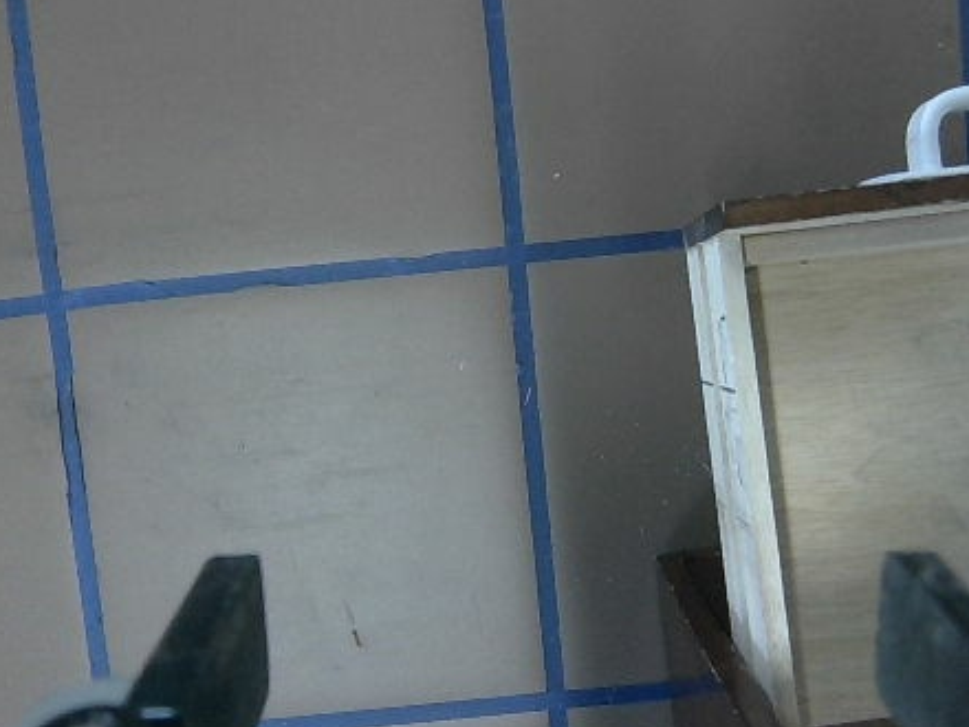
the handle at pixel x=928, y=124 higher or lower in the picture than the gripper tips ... Higher.
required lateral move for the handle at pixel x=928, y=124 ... Right.
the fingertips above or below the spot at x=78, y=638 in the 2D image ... Above.
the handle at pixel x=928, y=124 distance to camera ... 37.4 cm.
